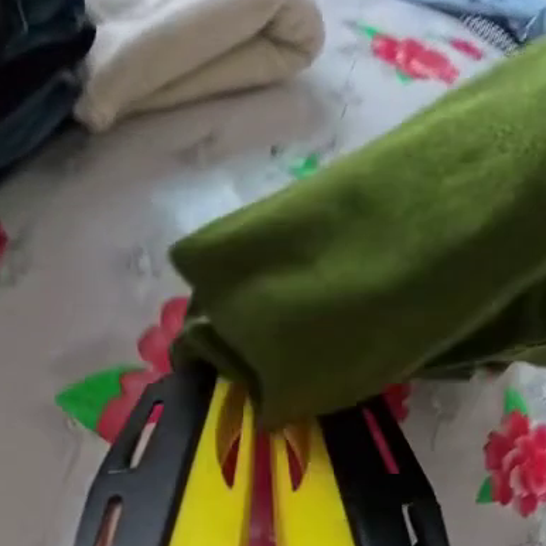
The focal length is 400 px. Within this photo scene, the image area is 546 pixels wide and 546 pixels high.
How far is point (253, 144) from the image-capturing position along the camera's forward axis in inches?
16.91

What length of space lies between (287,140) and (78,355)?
1.021 feet

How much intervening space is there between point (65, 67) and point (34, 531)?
1.344 ft

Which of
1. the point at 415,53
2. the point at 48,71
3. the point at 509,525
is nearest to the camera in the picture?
the point at 509,525

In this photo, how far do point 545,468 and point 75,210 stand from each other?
505mm

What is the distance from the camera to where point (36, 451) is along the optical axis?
0.243m

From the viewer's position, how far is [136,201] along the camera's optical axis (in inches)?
14.62

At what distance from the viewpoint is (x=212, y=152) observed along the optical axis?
0.417 metres

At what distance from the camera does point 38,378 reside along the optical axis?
0.273 m

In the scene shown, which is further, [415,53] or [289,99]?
[415,53]

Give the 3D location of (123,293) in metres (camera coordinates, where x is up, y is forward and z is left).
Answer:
(-0.014, 0.319, 0.124)

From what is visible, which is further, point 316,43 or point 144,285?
point 316,43

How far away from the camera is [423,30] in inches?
27.44

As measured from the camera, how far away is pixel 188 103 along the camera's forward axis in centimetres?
45.7

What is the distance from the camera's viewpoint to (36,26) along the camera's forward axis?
29.1 cm

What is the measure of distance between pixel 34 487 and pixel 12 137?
324 mm

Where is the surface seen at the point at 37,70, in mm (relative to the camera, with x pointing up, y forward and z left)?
(203, 321, 219)

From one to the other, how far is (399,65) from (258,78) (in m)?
0.266

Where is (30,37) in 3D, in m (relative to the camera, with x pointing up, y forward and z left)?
(0.224, 0.294, 0.214)

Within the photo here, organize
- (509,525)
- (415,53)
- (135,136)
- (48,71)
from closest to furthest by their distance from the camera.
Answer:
(509,525) → (48,71) → (135,136) → (415,53)

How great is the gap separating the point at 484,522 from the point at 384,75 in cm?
58.1

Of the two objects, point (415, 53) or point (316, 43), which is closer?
point (316, 43)

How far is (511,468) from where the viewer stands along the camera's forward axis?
0.914 feet
